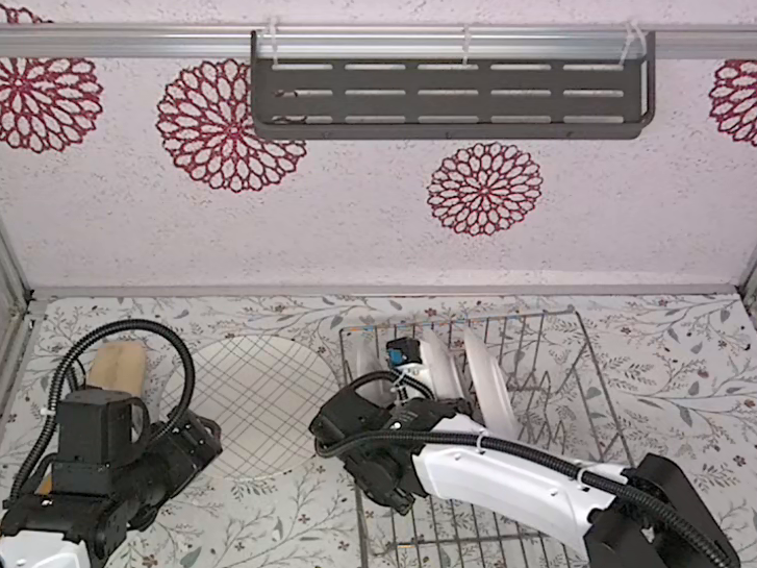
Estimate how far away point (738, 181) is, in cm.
113.5
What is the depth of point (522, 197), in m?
1.162
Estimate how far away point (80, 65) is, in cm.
98.1
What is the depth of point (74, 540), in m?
0.577
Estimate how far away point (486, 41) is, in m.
0.938
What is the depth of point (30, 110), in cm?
102.4
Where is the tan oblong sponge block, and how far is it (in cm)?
(118, 366), 108.9 cm
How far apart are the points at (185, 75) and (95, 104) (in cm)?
13.2
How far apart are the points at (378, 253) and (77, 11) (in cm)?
54.1
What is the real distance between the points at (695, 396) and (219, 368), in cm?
69.2
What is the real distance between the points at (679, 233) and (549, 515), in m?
0.795
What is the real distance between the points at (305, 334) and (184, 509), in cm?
33.1
